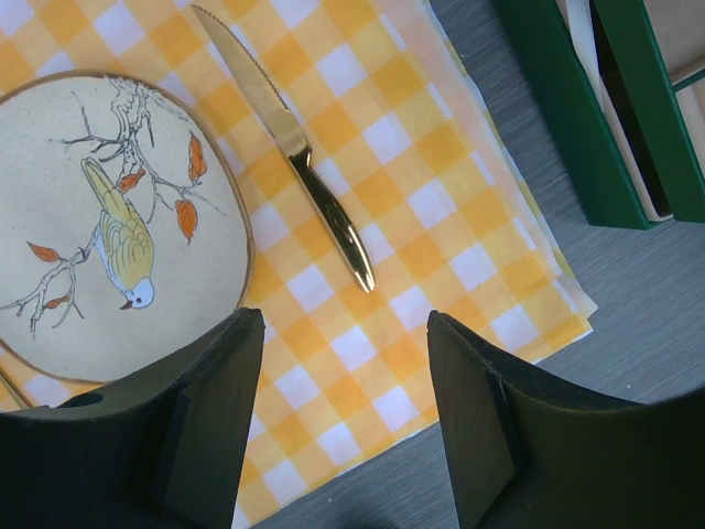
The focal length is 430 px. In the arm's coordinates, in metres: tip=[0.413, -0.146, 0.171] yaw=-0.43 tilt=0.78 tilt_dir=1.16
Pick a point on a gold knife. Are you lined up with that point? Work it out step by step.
Gold knife: at (256, 85)
Spot straight below the gripper: (349, 273)
Error right in the image ~ -0.062 m
Error up in the image ~ 0.123 m
Image right, in the arm's axes = (cos(yaw), sin(yaw)) = (cos(-0.43), sin(-0.43)) = (0.909, -0.417)
Image up, in the arm's axes = (-sin(yaw), cos(yaw)) = (0.417, 0.909)
Move = error right * image right + error up * image up = -0.062 * (0.909, -0.417) + 0.123 * (0.417, 0.909) = (-0.005, 0.138) m
Target = tip + move = (0.413, -0.146) + (-0.005, 0.138) = (0.408, -0.008) m
Length of the move = sqrt((-0.005)**2 + 0.138**2) = 0.138 m
Lined up (within 0.02 m)? 0.138 >= 0.02, so no
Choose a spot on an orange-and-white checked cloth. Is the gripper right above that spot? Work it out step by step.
Orange-and-white checked cloth: at (410, 153)
Spot straight below the gripper: (349, 273)
Error right in the image ~ 0.039 m
Error up in the image ~ 0.080 m
Image right, in the arm's axes = (cos(yaw), sin(yaw)) = (cos(-0.43), sin(-0.43)) = (0.909, -0.417)
Image up, in the arm's axes = (-sin(yaw), cos(yaw)) = (0.417, 0.909)
Move = error right * image right + error up * image up = 0.039 * (0.909, -0.417) + 0.080 * (0.417, 0.909) = (0.069, 0.056) m
Target = tip + move = (0.413, -0.146) + (0.069, 0.056) = (0.482, -0.090) m
Length of the move = sqrt(0.069**2 + 0.056**2) = 0.089 m
Lined up (within 0.02 m)? 0.089 >= 0.02, so no
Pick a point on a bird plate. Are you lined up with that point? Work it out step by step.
Bird plate: at (126, 241)
Spot straight below the gripper: (349, 273)
Error right in the image ~ -0.150 m
Error up in the image ~ 0.022 m
Image right, in the arm's axes = (cos(yaw), sin(yaw)) = (cos(-0.43), sin(-0.43)) = (0.909, -0.417)
Image up, in the arm's axes = (-sin(yaw), cos(yaw)) = (0.417, 0.909)
Move = error right * image right + error up * image up = -0.150 * (0.909, -0.417) + 0.022 * (0.417, 0.909) = (-0.127, 0.083) m
Target = tip + move = (0.413, -0.146) + (-0.127, 0.083) = (0.286, -0.063) m
Length of the move = sqrt((-0.127)**2 + 0.083**2) = 0.152 m
Lined up (within 0.02 m)? 0.152 >= 0.02, so no
